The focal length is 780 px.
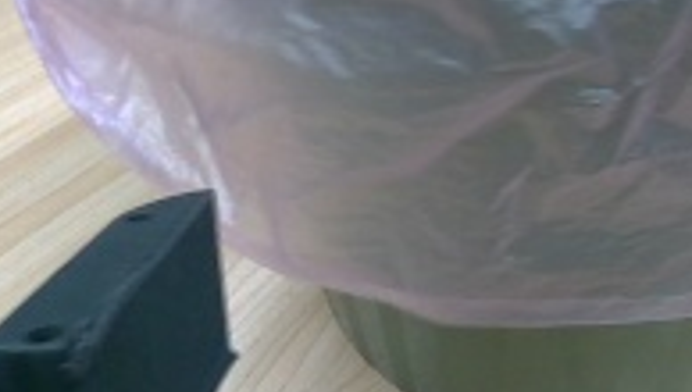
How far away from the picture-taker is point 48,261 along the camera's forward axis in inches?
10.78

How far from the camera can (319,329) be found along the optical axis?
23.8 centimetres

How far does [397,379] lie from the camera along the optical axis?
0.216m

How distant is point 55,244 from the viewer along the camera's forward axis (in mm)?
280

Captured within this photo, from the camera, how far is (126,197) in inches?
11.53

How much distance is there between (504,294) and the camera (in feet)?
0.522

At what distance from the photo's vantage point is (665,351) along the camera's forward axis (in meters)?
0.169

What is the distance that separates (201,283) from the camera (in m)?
0.095
